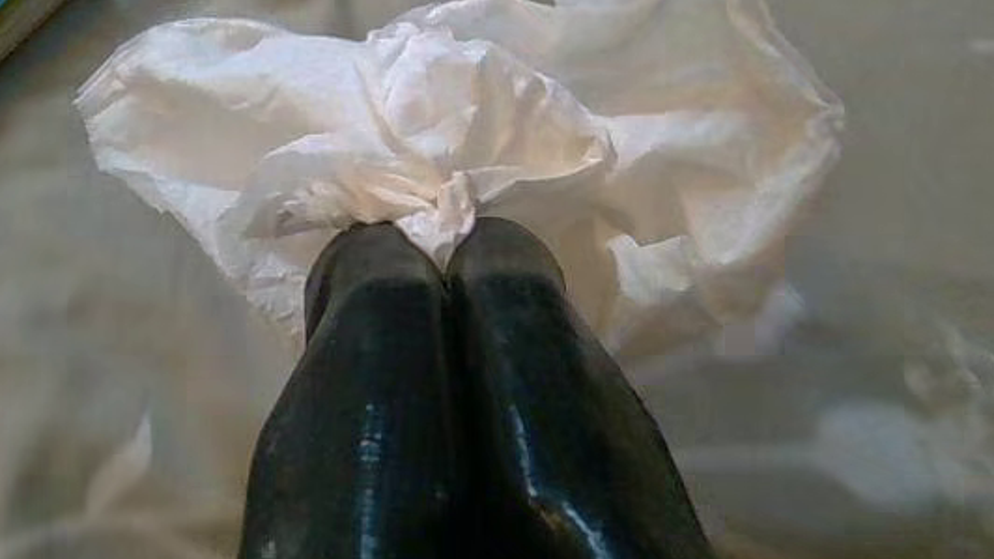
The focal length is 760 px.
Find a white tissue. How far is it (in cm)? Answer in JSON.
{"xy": [639, 120], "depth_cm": 12.2}
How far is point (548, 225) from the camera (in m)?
0.111
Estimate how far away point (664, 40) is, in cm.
12.8
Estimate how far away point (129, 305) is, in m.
0.182
